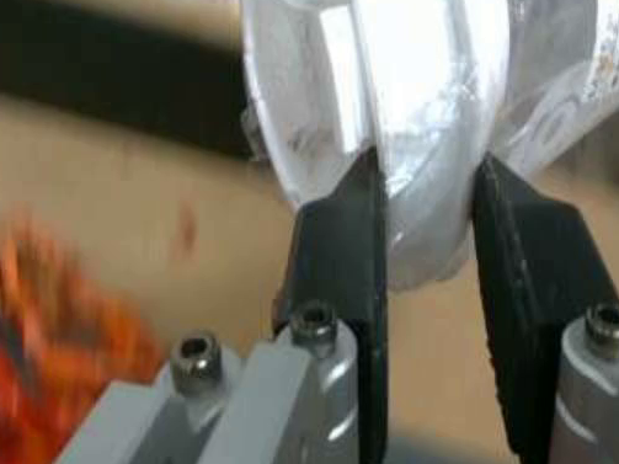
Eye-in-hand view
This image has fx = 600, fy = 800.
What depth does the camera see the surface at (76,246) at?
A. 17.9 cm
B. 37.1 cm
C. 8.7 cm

B

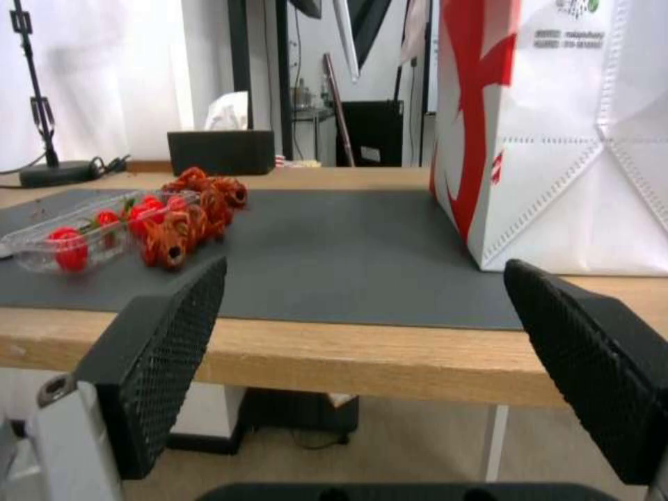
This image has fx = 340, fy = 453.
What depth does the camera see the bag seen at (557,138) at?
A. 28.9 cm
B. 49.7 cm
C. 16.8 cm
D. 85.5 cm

A

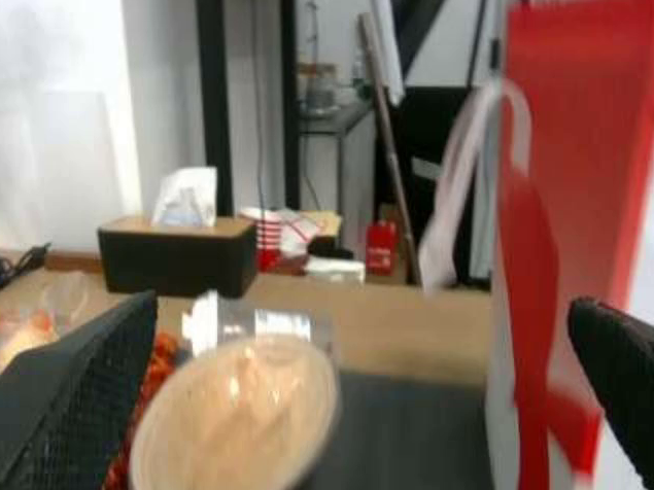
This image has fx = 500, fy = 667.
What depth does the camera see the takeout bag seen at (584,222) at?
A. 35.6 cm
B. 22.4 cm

B

